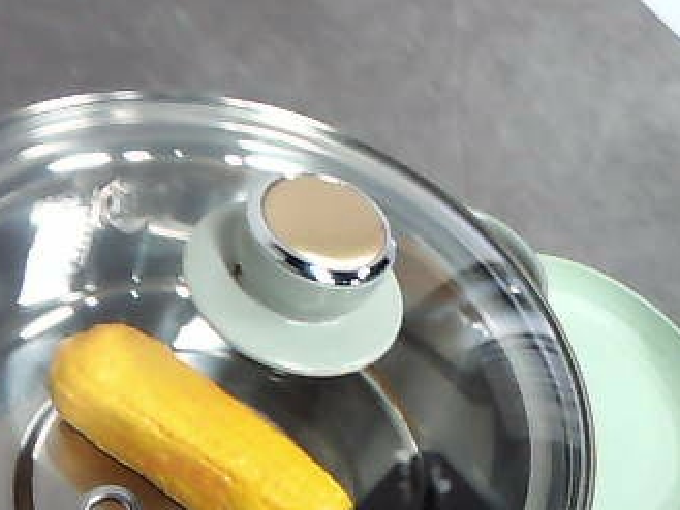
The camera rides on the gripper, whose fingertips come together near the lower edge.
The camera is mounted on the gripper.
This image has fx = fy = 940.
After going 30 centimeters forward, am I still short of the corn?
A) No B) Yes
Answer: A)
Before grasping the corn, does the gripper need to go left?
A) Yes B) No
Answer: A)
